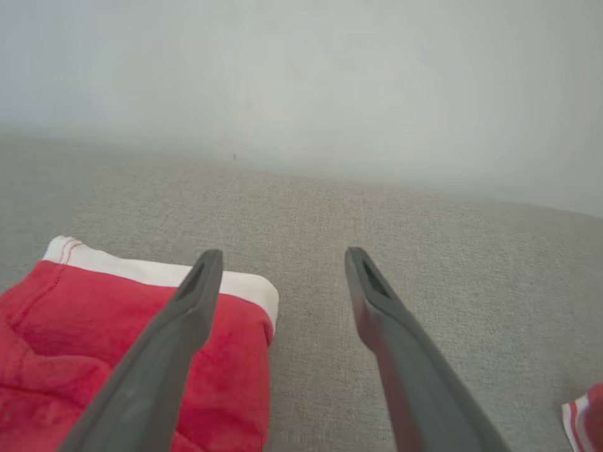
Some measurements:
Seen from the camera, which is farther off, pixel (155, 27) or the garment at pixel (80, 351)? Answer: pixel (155, 27)
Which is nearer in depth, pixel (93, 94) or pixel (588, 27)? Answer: pixel (588, 27)
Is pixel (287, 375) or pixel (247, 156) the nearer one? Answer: pixel (287, 375)
